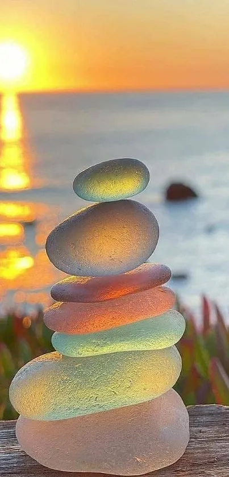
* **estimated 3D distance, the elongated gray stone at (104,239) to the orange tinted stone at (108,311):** 1.7 cm
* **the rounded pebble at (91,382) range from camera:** 21.4 cm
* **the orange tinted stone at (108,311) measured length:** 3.1 cm
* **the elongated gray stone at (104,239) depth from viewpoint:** 21.3 cm
